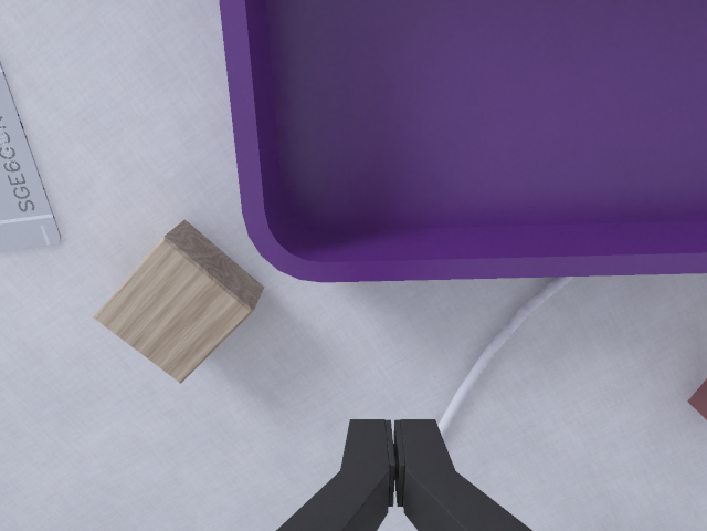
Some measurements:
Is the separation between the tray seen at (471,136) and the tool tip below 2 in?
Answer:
No
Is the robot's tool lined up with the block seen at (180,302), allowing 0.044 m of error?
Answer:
No
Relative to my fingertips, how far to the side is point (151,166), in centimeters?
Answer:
8.8 cm left
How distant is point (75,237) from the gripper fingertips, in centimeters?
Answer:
About 15.4 cm
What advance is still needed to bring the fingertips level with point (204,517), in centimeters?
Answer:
About 8.3 cm
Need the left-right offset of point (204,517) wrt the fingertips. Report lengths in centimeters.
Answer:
8.5 cm left
